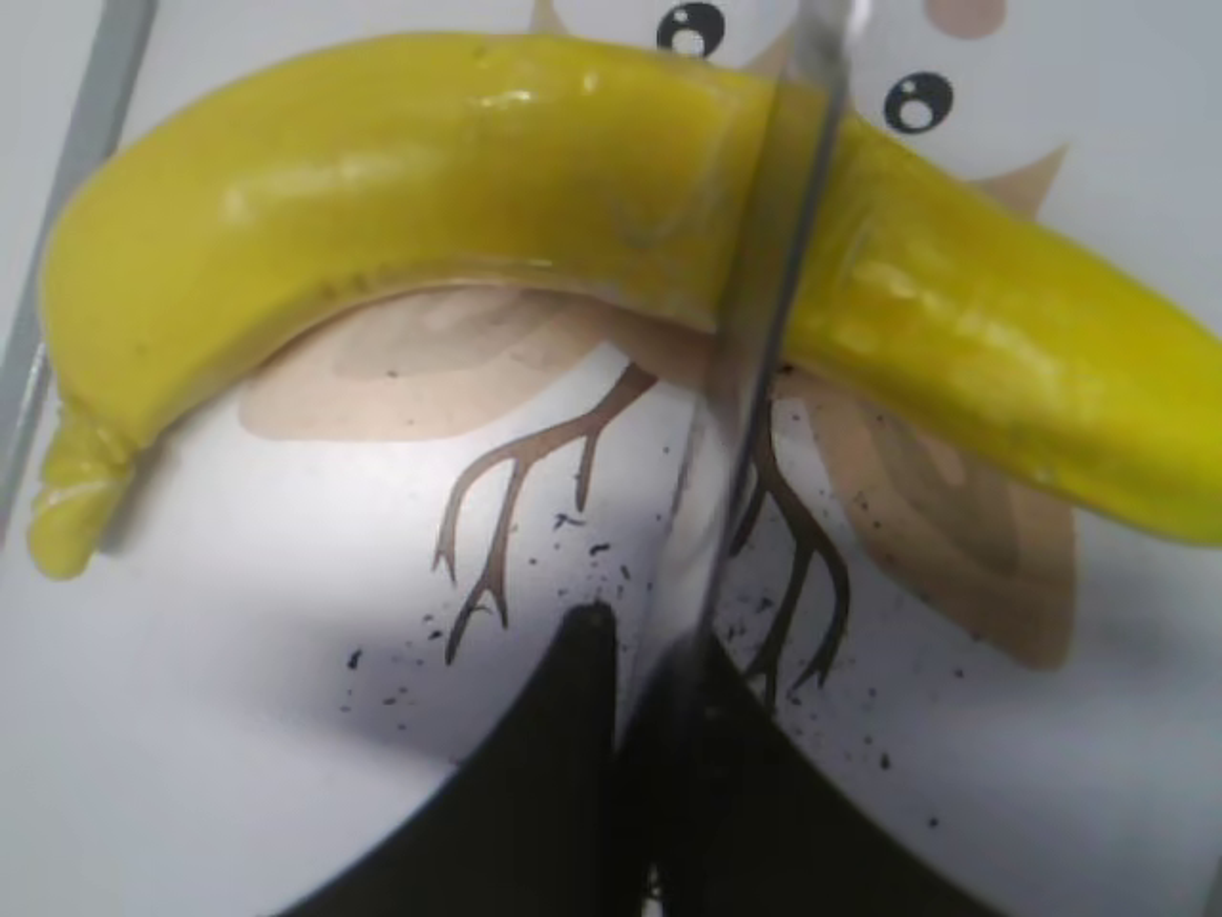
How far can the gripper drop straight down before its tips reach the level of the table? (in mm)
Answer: 26 mm.
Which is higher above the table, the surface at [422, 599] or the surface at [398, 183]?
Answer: The surface at [398, 183].
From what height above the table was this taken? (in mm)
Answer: 143 mm.
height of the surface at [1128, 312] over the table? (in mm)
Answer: 28 mm.
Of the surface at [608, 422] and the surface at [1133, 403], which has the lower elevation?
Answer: The surface at [608, 422].
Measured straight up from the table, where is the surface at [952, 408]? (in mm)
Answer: 25 mm.
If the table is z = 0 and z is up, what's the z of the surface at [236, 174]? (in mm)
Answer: 30 mm.
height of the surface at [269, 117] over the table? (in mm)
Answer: 31 mm.
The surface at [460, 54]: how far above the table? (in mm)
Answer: 31 mm.
